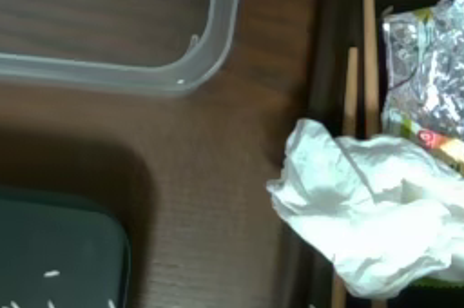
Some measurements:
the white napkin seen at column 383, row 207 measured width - 6cm
